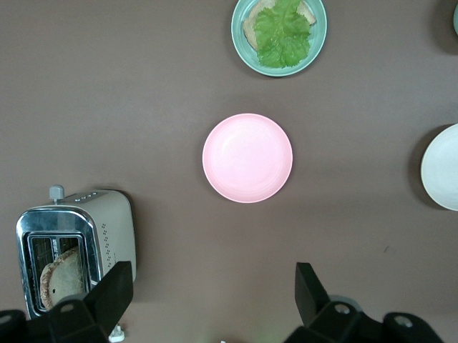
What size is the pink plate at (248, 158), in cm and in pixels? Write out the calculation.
True span ≈ 20.3 cm
Opposite edges: (202, 158), (293, 158)
Span in pixels = 293 - 202 = 91 px
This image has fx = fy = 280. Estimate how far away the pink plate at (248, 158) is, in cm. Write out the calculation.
Depth = focal length · true span / span in pixels = 280 · 20.3 / 91 = 62.5 cm
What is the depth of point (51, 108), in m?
0.641
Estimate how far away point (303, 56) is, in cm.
59.3
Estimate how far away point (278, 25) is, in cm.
56.8
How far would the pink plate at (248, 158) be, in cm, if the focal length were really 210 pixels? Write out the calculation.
Depth = focal length · true span / span in pixels = 210 · 20.3 / 91 = 46.8 cm
